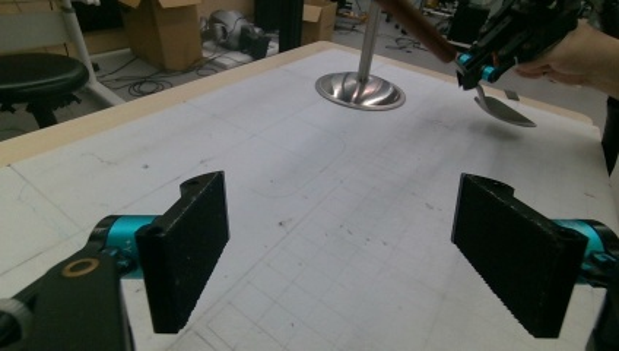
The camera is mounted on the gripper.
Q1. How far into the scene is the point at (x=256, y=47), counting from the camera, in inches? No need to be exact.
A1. 95

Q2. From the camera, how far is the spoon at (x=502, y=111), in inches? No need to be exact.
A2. 18

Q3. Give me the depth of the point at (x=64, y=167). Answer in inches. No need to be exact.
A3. 12

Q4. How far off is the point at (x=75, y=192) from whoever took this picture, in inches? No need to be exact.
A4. 11

